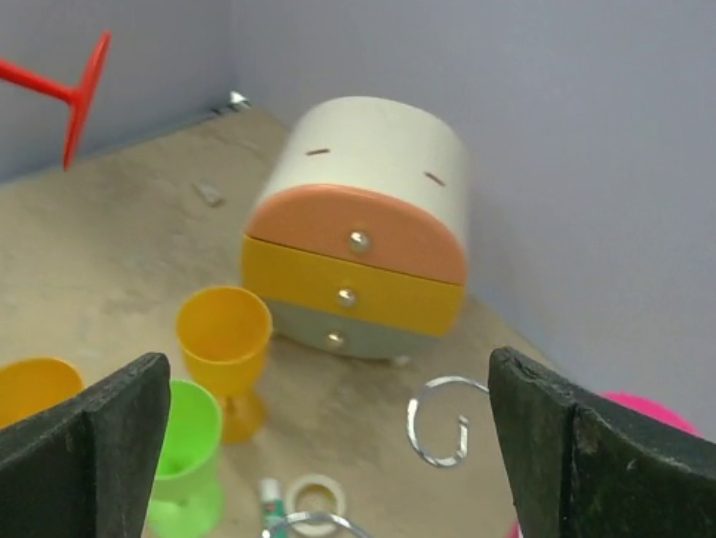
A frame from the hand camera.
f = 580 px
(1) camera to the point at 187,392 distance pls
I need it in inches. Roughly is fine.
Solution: Around 18 in.
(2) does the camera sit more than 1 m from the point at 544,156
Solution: No.
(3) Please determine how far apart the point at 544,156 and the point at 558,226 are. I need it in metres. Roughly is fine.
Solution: Around 0.08 m.
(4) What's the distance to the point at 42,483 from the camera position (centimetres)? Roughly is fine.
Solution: Around 8 cm.
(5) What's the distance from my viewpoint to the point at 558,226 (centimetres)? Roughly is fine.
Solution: Around 67 cm.
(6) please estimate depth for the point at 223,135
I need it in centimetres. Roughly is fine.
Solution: Around 96 cm.
